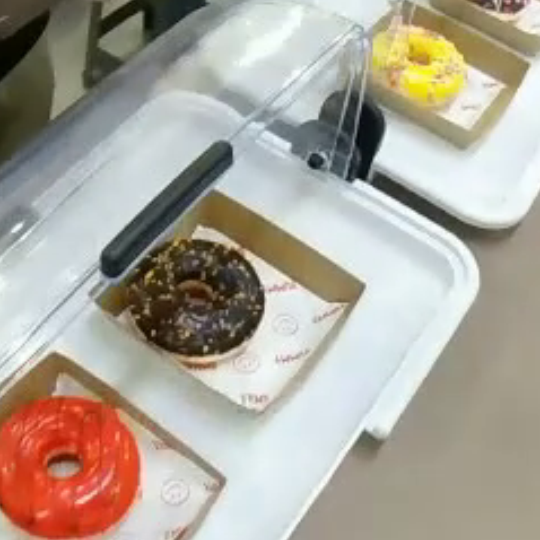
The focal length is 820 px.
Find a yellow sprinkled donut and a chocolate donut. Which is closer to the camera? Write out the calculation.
Yellow sprinkled donut: pixel (412, 57), depth ≈ 70.9 cm
Chocolate donut: pixel (197, 294), depth ≈ 55.3 cm
Comparison: 55.3 < 70.9
Answer: chocolate donut
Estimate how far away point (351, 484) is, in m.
0.53
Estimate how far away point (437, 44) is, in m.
0.71
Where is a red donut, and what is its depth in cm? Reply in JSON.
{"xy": [50, 504], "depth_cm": 45.7}
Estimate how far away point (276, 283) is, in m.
0.59
